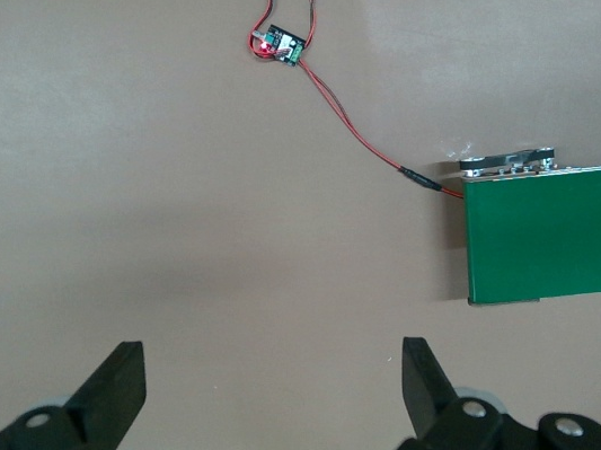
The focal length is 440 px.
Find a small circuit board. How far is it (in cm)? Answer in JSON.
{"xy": [281, 43], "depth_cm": 54.0}
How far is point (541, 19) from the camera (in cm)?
54.0
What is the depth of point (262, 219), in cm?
58.3
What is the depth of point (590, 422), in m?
0.10
